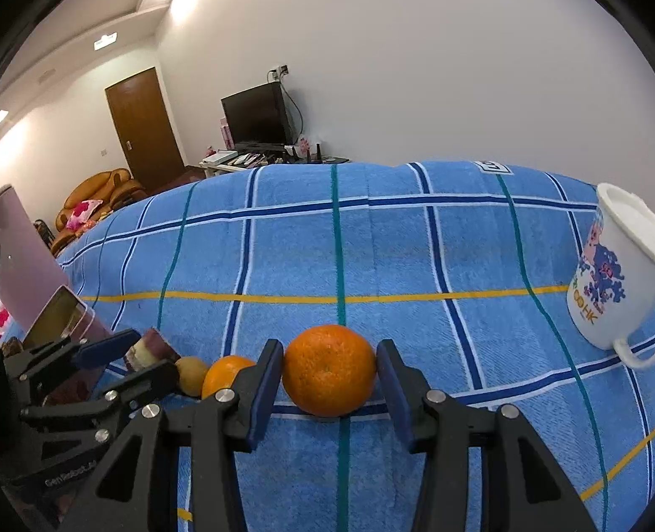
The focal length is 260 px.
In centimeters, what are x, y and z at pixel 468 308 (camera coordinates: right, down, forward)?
(9.6, 2.8, 15.6)

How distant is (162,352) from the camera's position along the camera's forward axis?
5.14 inches

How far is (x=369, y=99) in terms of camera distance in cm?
108.1

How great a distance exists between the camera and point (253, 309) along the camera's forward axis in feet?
0.58

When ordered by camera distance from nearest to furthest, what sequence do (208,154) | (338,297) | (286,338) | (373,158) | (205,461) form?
(205,461)
(286,338)
(338,297)
(373,158)
(208,154)

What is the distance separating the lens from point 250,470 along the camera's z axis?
0.10 m

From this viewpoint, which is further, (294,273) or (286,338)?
(294,273)

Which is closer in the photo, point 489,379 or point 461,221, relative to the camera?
point 489,379

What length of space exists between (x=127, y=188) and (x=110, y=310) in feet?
10.70

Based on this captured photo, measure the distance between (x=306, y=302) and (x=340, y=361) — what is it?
3.08 inches

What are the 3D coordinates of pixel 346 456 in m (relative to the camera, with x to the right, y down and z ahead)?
(0.009, 0.093, 0.101)

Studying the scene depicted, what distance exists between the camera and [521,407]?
0.09 metres

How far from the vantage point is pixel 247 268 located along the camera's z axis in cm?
20.3

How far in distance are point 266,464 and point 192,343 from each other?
10.3 centimetres

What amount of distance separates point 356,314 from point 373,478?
10.3cm

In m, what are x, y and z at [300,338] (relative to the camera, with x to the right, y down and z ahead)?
(-0.012, 0.033, 0.115)

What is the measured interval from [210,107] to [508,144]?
2.64 m

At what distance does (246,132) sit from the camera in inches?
67.37

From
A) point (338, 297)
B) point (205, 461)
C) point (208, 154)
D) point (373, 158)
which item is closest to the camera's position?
point (205, 461)

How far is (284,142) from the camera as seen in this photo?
4.951ft

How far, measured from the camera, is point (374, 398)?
123 mm

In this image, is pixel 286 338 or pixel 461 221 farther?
pixel 461 221

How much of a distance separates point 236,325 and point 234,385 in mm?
95
